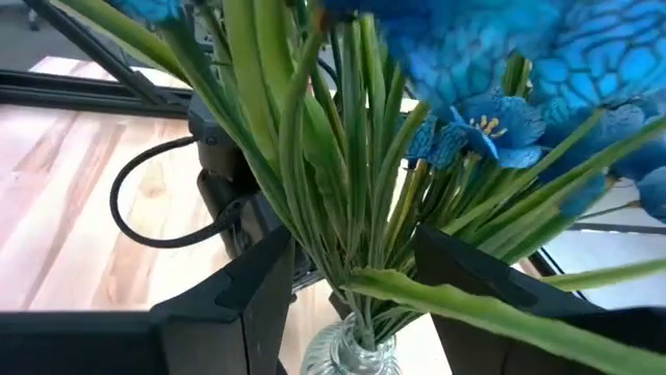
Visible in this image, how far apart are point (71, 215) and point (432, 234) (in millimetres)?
401

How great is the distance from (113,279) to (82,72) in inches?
18.69

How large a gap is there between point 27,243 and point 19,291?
0.056 metres

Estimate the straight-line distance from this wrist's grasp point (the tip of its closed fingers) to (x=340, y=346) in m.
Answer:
0.100

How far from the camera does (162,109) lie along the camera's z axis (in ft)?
1.749

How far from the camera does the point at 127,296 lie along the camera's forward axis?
298mm

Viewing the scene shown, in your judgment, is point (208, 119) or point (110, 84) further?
point (110, 84)

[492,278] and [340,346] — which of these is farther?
[340,346]

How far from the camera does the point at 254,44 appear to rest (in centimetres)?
7.7

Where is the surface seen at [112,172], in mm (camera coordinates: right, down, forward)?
(-274, -17, 419)

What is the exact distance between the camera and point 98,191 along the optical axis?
1.276 feet

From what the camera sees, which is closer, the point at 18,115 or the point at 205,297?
the point at 205,297

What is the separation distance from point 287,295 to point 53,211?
38.4cm

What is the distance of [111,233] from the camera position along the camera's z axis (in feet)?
1.138

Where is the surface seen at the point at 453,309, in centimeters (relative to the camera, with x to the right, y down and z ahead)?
(2.9, 2.9, 7.9)

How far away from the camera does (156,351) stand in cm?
3.4

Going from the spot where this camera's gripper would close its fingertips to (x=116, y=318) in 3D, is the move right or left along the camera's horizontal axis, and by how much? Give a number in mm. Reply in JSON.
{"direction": "left", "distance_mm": 33}

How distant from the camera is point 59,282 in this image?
296 millimetres

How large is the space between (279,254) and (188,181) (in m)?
0.392

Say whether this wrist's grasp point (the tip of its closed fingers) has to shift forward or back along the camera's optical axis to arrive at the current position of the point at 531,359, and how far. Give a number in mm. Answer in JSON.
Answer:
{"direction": "back", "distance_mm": 54}

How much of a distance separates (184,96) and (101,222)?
0.916 ft

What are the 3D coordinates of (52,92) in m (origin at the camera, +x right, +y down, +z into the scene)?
(-0.428, -0.143, 0.511)

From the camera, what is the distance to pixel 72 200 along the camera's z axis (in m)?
0.370

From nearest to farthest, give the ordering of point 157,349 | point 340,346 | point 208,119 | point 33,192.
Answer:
point 157,349 < point 340,346 < point 208,119 < point 33,192

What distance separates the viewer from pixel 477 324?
0.071 m

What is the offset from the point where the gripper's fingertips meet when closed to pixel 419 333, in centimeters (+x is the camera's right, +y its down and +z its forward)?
(7.6, 12.7, 22.0)

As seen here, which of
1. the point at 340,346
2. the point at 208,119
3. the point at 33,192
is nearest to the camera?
the point at 340,346
